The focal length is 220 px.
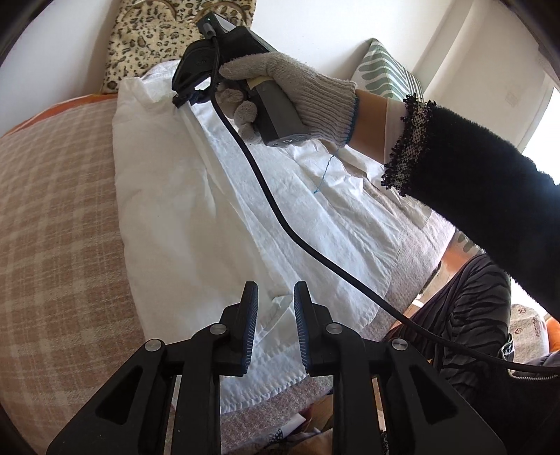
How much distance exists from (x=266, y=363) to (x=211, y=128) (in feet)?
0.96

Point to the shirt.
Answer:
[175, 210]

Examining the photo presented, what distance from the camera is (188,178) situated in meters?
0.20

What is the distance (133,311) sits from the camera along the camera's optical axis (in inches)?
4.57

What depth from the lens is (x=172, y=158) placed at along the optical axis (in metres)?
0.21

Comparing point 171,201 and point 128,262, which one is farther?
point 171,201

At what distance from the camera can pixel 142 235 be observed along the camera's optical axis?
0.490ft

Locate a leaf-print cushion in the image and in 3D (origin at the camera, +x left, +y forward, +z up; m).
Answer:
[382, 67], at (-0.423, 0.591, 0.661)

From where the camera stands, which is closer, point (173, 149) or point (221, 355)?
point (221, 355)

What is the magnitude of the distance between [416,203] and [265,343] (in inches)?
14.91

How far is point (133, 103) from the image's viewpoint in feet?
0.80

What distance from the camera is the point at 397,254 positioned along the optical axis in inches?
9.62

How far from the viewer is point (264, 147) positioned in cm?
28.5

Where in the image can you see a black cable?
(276, 210)

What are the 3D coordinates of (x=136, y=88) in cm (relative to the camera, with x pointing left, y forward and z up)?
(25.3, 26.6, 26.3)

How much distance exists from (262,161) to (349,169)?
16.8cm

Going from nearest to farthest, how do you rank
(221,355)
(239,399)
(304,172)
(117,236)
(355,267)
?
(221,355) → (239,399) → (117,236) → (355,267) → (304,172)

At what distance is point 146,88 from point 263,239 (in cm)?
35.7

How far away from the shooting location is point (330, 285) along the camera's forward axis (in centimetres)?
18.1

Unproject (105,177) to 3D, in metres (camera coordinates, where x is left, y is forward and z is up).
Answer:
(0.181, 0.171, 0.059)
